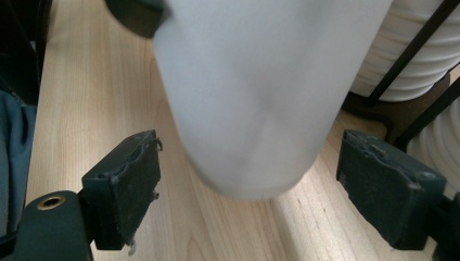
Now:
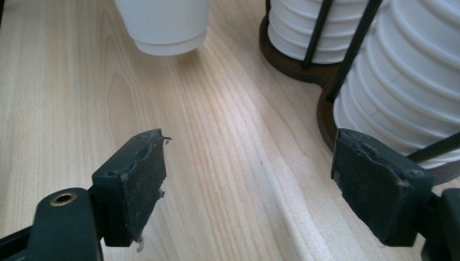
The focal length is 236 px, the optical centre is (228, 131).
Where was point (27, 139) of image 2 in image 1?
[73, 168]
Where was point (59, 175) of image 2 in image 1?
hidden
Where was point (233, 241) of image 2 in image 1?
out of view
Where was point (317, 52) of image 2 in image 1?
[387, 90]
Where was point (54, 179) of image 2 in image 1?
hidden
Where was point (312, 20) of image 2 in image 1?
[391, 59]
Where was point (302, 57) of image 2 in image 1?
[367, 93]
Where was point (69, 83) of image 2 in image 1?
[115, 108]
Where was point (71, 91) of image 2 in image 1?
[116, 118]
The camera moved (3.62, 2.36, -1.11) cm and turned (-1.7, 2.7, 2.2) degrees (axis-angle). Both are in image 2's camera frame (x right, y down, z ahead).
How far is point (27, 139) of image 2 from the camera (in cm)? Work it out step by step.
Same point in image 1: (73, 168)
Lens distortion: small
Without the rotation = (73, 168) rotated by (1.7, -2.7, -2.2) degrees = (59, 168)
Disparity in x = 59 − 27 = 32 px
Pixels from centre = 59 − 228 = -169 px
Depth = (focal length × move right − pixels from centre × move ahead) ÷ disparity = (236 × 3.62 − (-169) × (-1.11)) ÷ 32 = (854.32 − 187.59) ÷ 32 = 666.73 ÷ 32 = 20.8 cm
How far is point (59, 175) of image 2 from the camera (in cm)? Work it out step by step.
Same point in image 1: hidden, so can't triangulate
Depth by eye ≈ 18.7 cm
